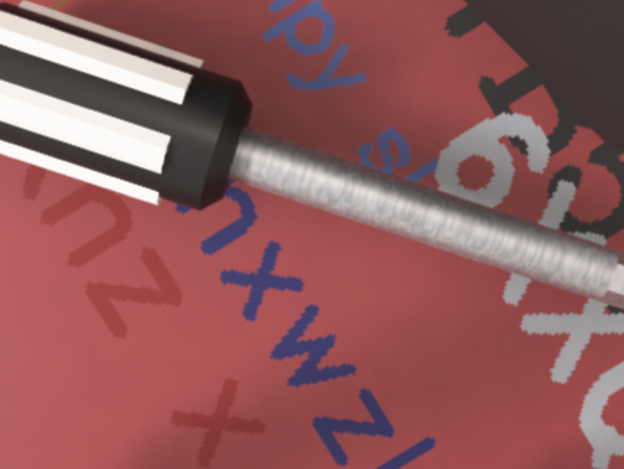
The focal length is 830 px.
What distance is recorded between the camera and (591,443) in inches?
6.24

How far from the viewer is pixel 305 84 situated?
0.152 metres

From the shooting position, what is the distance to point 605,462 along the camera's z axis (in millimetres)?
159

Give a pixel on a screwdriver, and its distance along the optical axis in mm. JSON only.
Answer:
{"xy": [202, 141], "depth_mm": 128}

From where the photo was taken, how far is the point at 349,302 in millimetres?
155

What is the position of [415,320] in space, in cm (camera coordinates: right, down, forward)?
(1.9, 1.6, 15.5)

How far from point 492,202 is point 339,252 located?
0.099ft

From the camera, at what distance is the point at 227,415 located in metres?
0.155

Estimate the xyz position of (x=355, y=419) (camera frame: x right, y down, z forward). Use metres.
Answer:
(0.008, 0.035, 0.156)

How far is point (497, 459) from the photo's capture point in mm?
158

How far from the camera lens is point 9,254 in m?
0.151

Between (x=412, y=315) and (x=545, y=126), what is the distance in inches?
1.68

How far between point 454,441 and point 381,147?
0.058 metres

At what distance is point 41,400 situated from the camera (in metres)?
0.153
